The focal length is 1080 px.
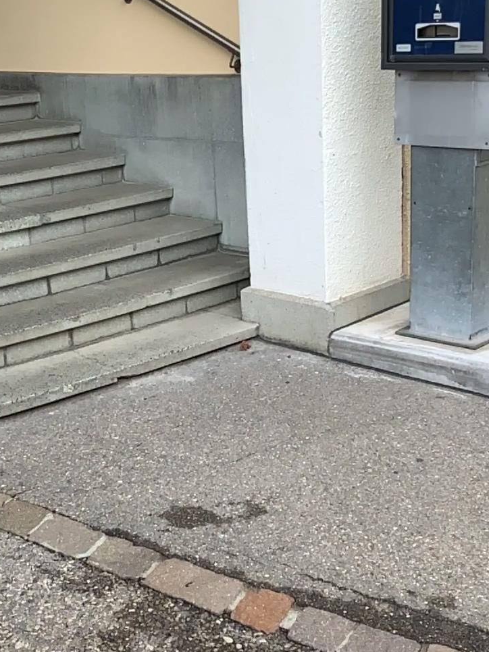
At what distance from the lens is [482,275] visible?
3.95 metres

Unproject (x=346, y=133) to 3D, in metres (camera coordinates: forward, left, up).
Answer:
(4.27, -0.40, 0.76)

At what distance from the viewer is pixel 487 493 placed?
124 inches

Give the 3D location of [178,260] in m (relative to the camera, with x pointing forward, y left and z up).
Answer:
(4.86, 0.30, 0.30)

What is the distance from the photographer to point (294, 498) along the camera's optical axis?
317 centimetres

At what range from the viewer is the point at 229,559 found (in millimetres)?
2867

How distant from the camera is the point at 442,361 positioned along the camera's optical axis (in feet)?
13.1

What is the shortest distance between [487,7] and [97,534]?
210 centimetres

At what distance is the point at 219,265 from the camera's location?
16.0 feet

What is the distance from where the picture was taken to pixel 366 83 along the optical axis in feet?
14.2

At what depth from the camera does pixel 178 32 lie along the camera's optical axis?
16.4 feet

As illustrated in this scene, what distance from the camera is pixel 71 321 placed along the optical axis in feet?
14.2

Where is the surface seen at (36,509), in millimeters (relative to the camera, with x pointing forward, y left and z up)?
(3174, 617, -543)

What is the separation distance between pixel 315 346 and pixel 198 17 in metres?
1.68
